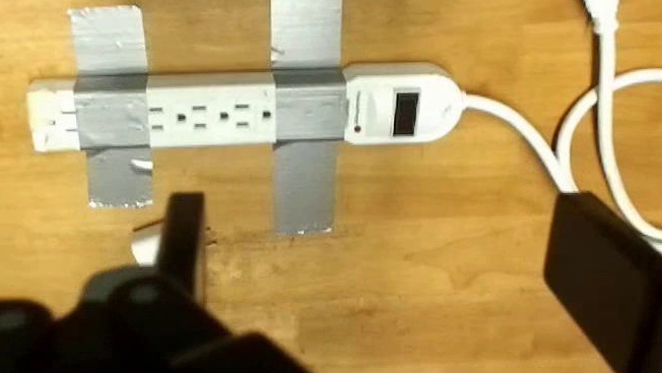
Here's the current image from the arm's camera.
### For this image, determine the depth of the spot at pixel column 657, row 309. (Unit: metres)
About 0.134 m

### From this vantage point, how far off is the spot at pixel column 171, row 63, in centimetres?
About 50.7 cm

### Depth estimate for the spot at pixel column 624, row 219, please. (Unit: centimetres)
About 60.8 cm

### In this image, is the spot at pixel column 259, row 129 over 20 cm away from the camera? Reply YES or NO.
YES

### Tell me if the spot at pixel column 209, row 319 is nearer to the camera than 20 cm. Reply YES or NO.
YES

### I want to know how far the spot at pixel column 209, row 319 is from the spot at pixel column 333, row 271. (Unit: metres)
About 0.498 m

